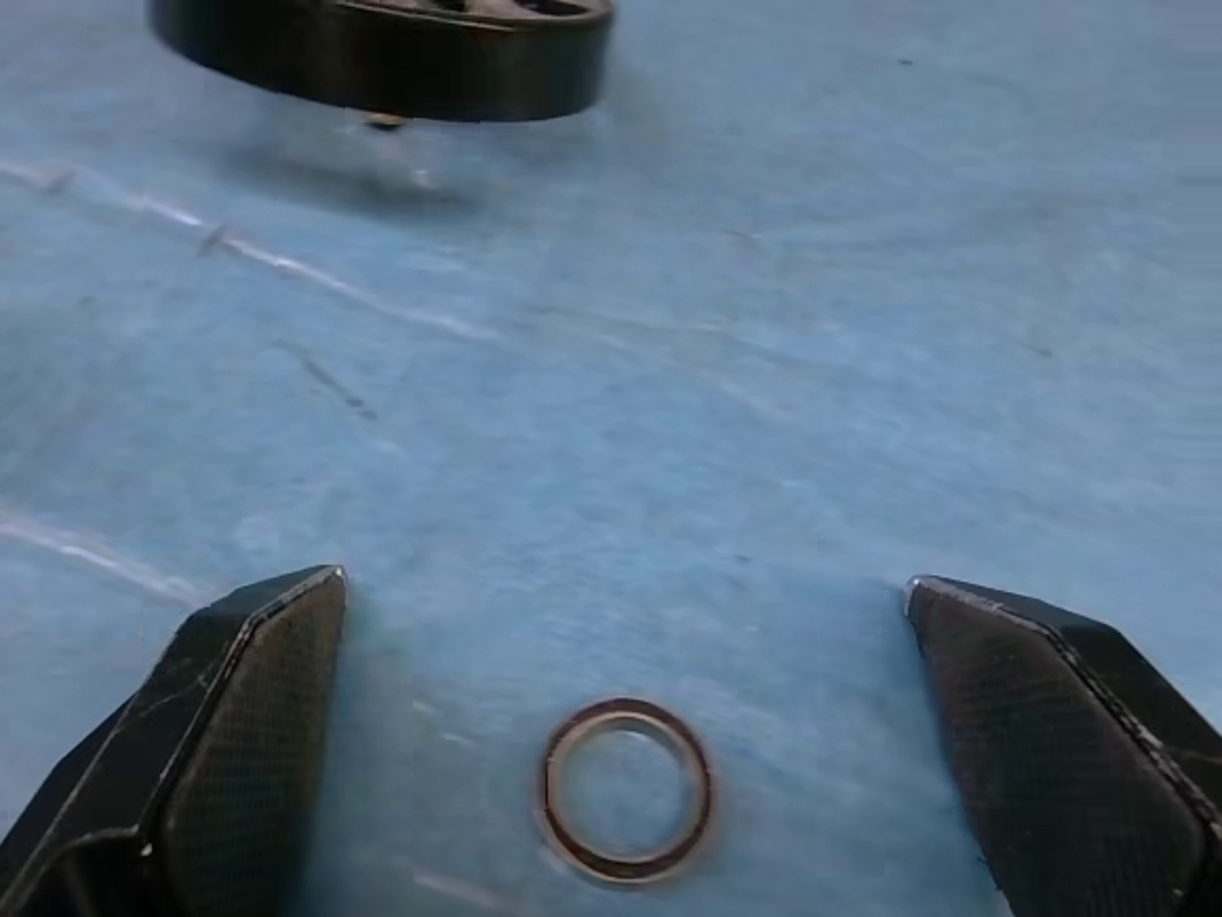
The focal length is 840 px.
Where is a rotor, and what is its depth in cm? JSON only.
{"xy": [380, 53], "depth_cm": 12.9}
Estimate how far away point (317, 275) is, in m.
0.142
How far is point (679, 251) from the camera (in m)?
0.150
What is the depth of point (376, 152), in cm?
16.2
